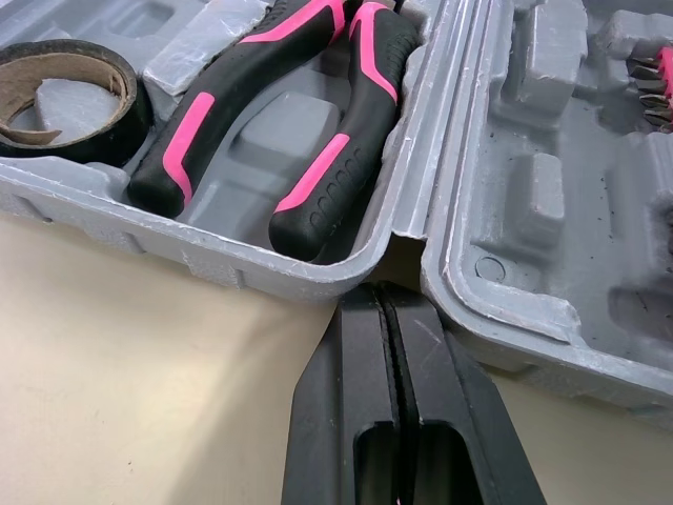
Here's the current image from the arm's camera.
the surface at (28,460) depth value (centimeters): 8.7
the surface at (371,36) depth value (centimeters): 12.4
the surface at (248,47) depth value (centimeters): 11.3
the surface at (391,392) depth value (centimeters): 6.1
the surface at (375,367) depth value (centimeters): 6.4
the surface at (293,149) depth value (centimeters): 11.4
